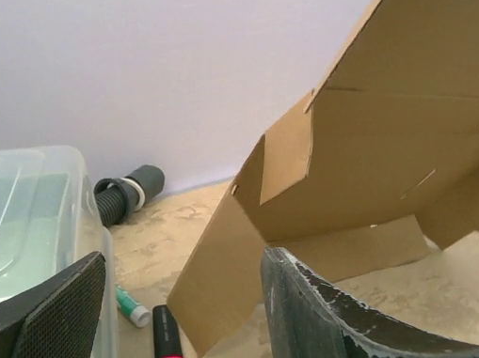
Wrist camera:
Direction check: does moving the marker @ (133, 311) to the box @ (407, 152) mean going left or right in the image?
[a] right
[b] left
a

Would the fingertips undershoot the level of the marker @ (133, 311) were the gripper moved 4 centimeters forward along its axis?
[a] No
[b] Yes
b

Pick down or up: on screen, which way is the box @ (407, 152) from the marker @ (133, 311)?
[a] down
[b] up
b

